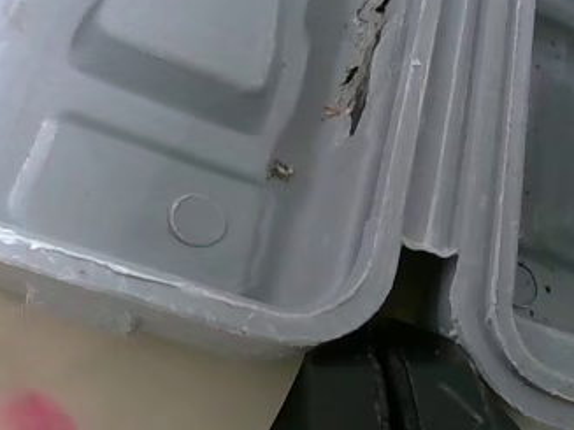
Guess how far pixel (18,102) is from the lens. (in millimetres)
99
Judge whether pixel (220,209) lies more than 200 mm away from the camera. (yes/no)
no
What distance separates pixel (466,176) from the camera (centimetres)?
8.7
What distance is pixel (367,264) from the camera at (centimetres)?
8.0
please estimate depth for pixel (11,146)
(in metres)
0.097
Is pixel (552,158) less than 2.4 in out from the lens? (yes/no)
no
